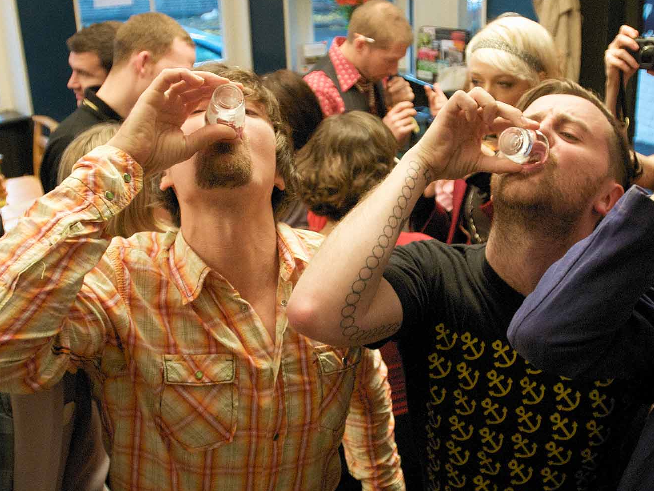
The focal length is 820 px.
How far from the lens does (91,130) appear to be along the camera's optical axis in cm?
198

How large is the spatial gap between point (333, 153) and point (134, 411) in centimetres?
98

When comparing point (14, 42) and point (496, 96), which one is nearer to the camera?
point (496, 96)

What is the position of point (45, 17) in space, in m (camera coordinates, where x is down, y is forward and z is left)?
(-1.54, 5.59, 1.90)

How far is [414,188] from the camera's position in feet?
4.34

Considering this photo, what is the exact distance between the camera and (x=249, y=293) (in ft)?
4.77

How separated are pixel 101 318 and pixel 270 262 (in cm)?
32

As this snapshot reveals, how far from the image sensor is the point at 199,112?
1.48 meters

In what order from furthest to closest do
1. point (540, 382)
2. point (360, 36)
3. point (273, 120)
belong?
point (360, 36) → point (273, 120) → point (540, 382)

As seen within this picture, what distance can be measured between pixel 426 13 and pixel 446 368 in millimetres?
5792

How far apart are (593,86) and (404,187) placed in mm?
4311

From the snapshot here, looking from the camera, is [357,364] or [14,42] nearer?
[357,364]

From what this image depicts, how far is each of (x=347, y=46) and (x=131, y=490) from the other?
2409 mm

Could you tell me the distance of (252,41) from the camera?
6488mm

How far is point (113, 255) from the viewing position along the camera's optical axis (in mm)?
1403

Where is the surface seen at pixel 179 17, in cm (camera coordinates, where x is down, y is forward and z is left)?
(-177, 640, 115)

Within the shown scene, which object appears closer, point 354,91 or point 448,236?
point 448,236

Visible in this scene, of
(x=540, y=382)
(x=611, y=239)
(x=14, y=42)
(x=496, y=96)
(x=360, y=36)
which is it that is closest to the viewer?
(x=611, y=239)

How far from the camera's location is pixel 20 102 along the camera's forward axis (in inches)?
226

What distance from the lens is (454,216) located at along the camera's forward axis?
247cm

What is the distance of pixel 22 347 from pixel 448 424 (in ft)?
2.30

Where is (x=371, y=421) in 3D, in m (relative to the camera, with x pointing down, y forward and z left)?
(0.35, 1.62, -0.09)

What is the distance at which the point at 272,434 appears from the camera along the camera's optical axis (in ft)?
4.53
